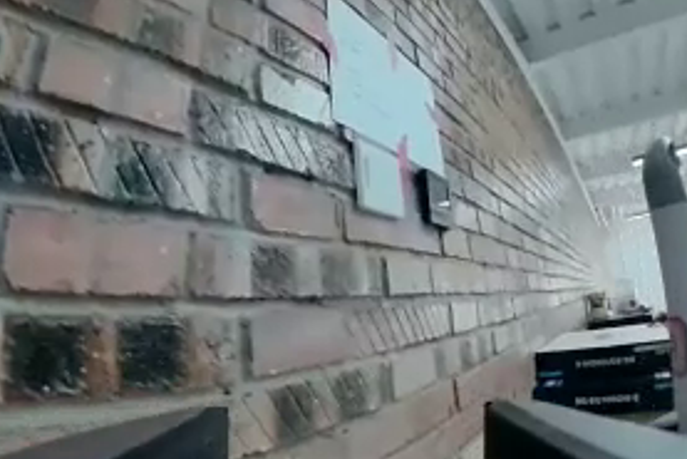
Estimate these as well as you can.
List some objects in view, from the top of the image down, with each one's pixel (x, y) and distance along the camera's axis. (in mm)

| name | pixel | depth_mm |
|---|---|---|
| black wall switch | [435, 197] | 563 |
| black box | [641, 348] | 760 |
| black box | [646, 398] | 692 |

